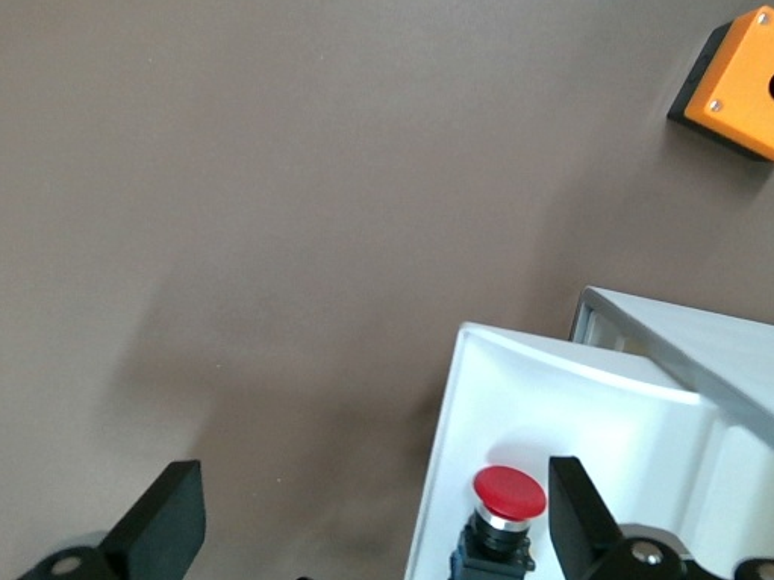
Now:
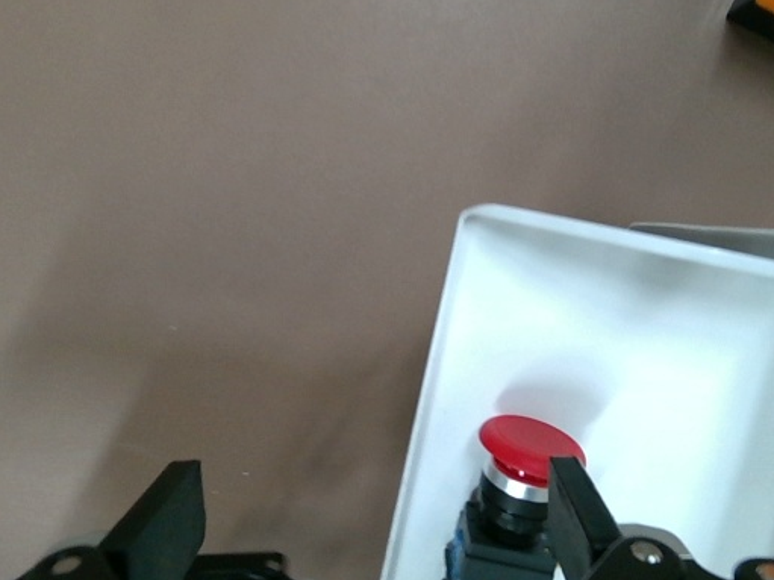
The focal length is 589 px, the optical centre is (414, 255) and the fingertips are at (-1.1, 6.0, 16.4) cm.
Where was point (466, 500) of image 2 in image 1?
[465, 524]
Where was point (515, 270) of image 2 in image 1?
[501, 364]
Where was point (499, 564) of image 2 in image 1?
[486, 571]
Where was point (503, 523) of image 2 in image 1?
[489, 544]
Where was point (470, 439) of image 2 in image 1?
[466, 484]
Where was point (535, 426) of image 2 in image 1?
[513, 475]
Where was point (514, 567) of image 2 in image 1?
[496, 573]
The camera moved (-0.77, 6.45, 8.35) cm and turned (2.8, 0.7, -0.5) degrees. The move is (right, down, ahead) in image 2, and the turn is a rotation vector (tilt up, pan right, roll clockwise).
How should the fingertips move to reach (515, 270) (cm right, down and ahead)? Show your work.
Same point in image 1: (501, 364)
Lens distortion: small
With the camera's turn undone = (501, 364) rotated by (-2.8, -0.7, 0.5) degrees = (493, 395)
Parallax in y = 395 − 270 = 125 px
Pixels from centre = 395 − 255 = 140 px
Depth = (focal length × move down − pixels from centre × move ahead) / parallax = (589 × 6.45 − 140 × 8.35) / 125 = (3799.05 − 1169) / 125 = 2630.05 / 125 = 21.0 cm
Right of the camera = (x − centre x) × depth / focal length = (515 − 414) × 21.0 / 589 = 3.6 cm
Down from the camera = (y − centre y) × depth / focal length = (270 − 255) × 21.0 / 589 = 0.5 cm
From the fingertips = (right, down, depth) − fingertips = (3.6, 0.5, 21.0) − (-1.1, 6.0, 16.4) = (4.7, -5.5, 4.6) cm
Would closing now pinch that exact spot? no
